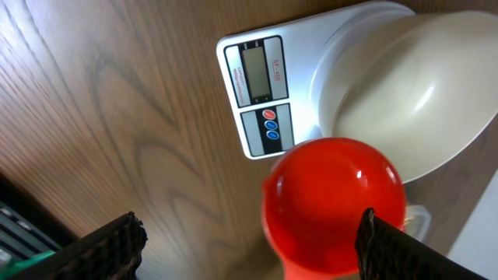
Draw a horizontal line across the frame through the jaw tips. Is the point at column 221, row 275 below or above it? below
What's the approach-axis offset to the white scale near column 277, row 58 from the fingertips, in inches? 7.2
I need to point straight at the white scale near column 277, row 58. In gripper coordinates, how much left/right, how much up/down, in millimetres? right: 25, up: 35
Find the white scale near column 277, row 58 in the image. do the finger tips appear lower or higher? lower
